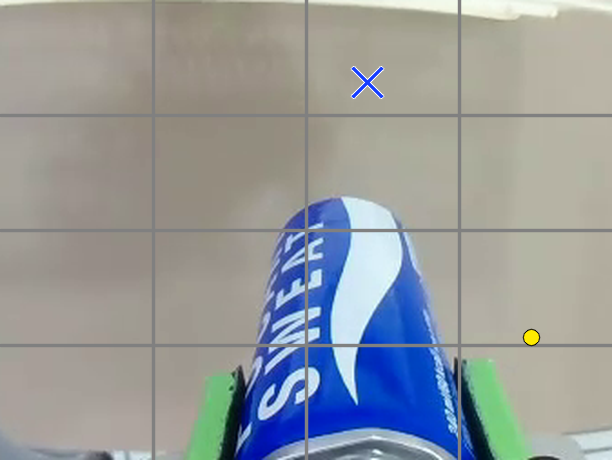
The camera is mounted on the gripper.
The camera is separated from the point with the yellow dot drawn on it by 51.0 cm.
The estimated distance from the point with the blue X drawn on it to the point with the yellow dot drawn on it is 24.4 cm.
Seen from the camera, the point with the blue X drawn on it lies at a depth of 44.3 cm.
